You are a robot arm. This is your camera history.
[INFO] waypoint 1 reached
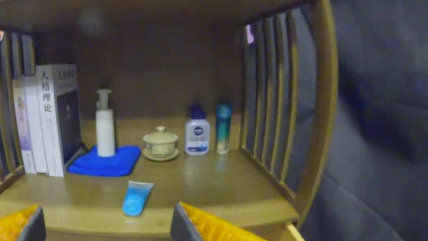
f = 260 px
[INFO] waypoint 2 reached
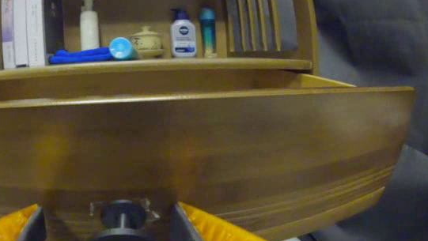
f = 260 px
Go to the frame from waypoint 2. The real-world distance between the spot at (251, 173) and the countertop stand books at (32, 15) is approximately 49.2 centimetres.
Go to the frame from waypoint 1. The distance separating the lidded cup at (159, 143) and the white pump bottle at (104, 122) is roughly 13.4 centimetres.
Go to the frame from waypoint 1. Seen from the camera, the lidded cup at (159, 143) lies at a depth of 54.4 centimetres.
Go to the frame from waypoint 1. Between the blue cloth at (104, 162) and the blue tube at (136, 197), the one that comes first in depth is the blue tube.
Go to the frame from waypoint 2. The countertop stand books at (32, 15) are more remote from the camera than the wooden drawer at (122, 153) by 23.2 centimetres.
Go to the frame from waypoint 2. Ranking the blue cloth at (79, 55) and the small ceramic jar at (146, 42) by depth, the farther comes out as the small ceramic jar.
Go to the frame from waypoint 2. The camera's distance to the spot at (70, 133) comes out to 11.0 centimetres.
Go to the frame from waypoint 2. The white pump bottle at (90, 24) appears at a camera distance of 48.0 centimetres.
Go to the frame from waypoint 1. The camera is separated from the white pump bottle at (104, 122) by 52.3 centimetres.
